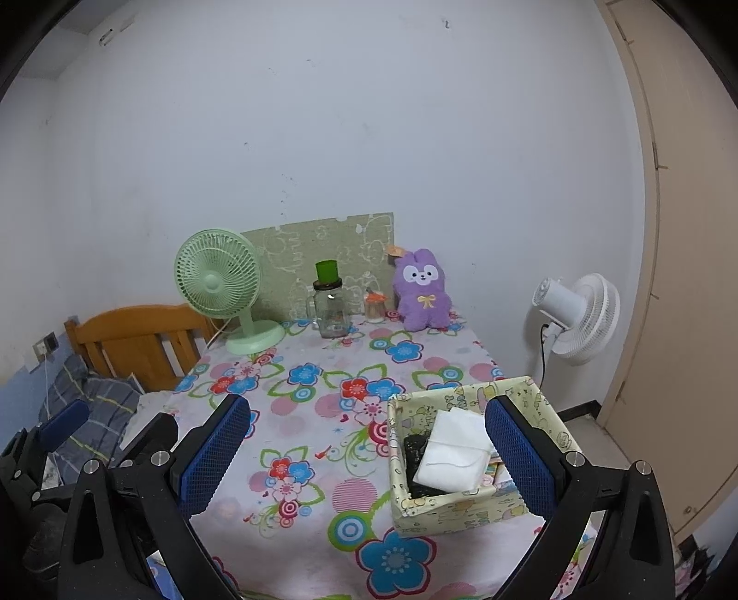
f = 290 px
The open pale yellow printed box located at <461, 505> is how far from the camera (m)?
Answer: 0.202 metres.
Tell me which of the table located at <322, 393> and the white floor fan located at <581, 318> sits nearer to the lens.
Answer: The table.
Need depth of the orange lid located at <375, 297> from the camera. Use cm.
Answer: 72.6 centimetres.
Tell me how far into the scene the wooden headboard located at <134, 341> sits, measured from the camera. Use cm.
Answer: 81.4 centimetres.
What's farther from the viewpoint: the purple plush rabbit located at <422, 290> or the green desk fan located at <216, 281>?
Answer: The purple plush rabbit.
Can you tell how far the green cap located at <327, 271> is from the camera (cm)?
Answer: 65.9 centimetres.
